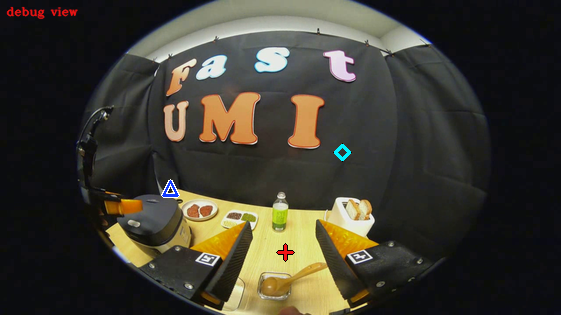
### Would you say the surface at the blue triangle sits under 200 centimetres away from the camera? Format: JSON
{"estimate": true}

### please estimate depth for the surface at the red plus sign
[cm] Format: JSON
{"estimate_cm": 40.8}

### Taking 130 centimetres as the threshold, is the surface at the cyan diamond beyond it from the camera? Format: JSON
{"estimate": false}

